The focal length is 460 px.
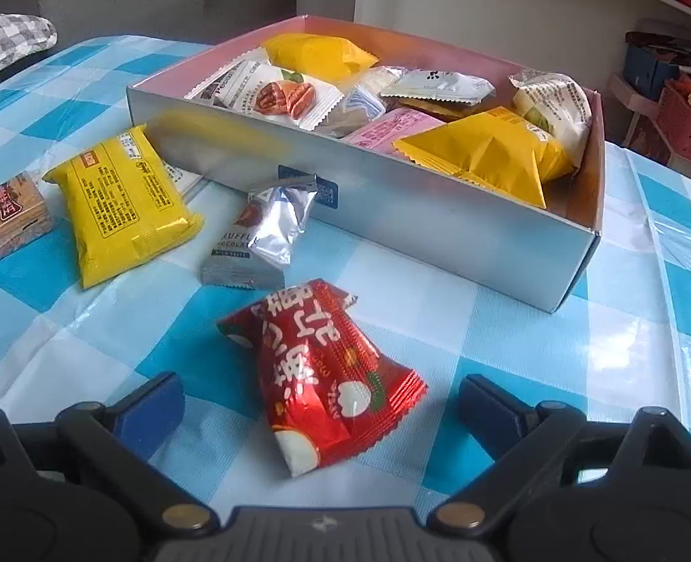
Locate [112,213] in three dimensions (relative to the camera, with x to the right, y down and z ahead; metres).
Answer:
(-0.102, -0.030, 0.185)

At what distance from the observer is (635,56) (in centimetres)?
88.6

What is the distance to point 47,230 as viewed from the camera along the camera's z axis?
20.1cm

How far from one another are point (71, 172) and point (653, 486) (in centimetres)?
24.0

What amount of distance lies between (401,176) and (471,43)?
1.13 metres

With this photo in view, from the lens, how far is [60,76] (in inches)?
13.42

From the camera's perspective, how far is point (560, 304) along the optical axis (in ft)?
0.60

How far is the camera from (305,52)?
0.27 meters

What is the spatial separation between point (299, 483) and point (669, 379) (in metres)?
0.16

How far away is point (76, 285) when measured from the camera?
181 mm

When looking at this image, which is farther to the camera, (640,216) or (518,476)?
(640,216)

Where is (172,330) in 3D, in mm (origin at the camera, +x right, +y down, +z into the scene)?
(-67, 19, 170)

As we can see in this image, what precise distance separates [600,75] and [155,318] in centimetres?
128.4

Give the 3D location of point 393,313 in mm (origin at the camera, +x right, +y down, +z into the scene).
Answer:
(19, 13, 182)

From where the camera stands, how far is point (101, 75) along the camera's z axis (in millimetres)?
337

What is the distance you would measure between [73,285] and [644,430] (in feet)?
0.69

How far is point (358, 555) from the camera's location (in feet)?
0.17

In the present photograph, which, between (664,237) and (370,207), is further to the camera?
(664,237)

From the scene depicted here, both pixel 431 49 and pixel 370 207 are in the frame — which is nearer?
pixel 370 207

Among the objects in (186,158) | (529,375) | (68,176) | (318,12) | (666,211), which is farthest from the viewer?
(318,12)

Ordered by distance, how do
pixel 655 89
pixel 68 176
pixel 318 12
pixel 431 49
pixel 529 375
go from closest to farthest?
pixel 529 375 → pixel 68 176 → pixel 431 49 → pixel 655 89 → pixel 318 12

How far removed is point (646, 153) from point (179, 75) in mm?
1077

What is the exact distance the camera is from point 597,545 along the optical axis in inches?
1.82
